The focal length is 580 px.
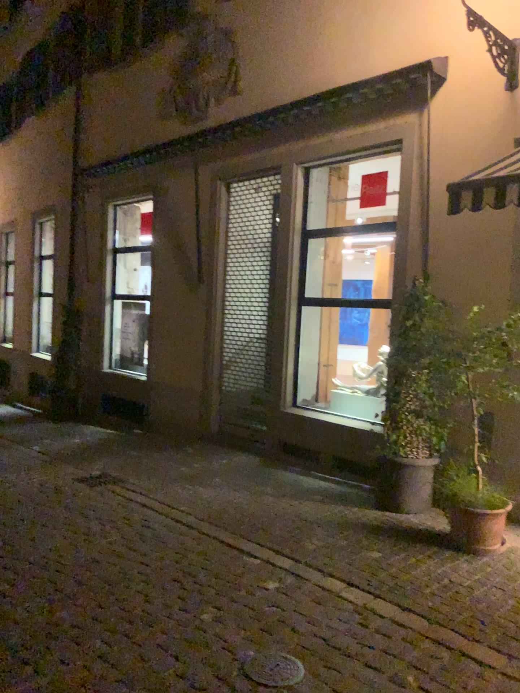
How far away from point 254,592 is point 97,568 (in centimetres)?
110

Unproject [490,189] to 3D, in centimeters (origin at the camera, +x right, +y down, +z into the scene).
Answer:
(157, -102, 394)

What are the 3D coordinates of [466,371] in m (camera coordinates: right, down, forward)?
(1.59, 0.25, 4.44)

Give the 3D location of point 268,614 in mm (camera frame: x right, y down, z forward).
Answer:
(54, 1625, 3412)

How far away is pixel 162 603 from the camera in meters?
3.49

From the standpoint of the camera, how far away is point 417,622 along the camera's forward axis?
3.38 m

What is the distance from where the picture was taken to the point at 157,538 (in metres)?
4.52

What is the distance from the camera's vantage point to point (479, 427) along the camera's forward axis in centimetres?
453

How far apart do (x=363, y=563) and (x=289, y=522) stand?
2.80 ft

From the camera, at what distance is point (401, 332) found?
185 inches

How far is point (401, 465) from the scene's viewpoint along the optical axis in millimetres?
4668

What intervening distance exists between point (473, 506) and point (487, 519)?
0.19 m

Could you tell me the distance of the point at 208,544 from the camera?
175 inches

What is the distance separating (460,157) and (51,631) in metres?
4.01

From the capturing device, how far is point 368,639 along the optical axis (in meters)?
3.19

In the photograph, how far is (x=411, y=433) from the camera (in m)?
4.38
